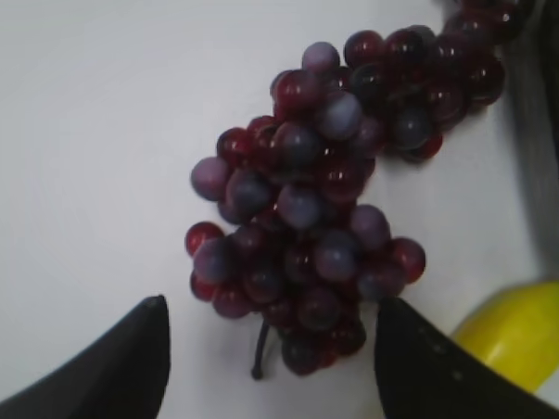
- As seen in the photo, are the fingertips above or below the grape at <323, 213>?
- In the photo, the fingertips are below the grape at <323, 213>.
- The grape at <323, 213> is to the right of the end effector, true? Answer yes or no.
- Yes.
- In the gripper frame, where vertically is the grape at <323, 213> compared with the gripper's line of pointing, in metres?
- Measured in the wrist cam image, the grape at <323, 213>'s vertical distance from the end effector's aim line is 0.011 m up.
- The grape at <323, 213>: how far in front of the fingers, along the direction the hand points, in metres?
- Moving straight along its axis, the tool tip reaches the level of the grape at <323, 213> after 0.060 m.
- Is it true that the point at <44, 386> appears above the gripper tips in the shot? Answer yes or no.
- No.
